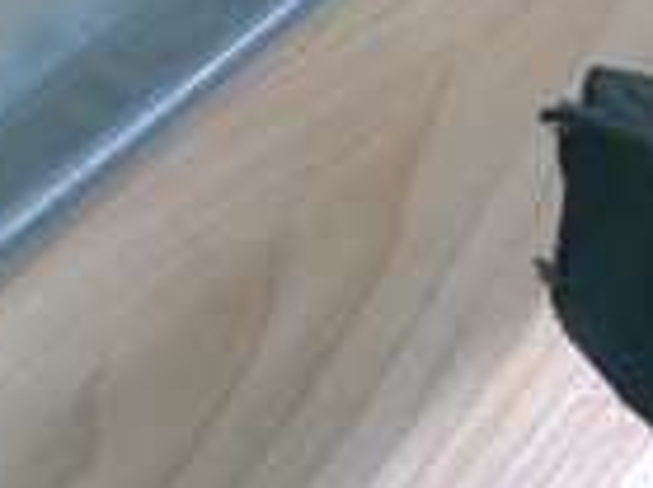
* **the surface at (500, 335) distance from viewpoint (m):** 0.226
* **further back: the surface at (584, 7) or the surface at (152, 274):** surface at (584, 7)
* **distance between the surface at (138, 199) and the surface at (570, 415) (m):** 0.101
* **lens-to-surface at (213, 377) distance (m):** 0.212
* **the surface at (138, 199) depth (m):** 0.222
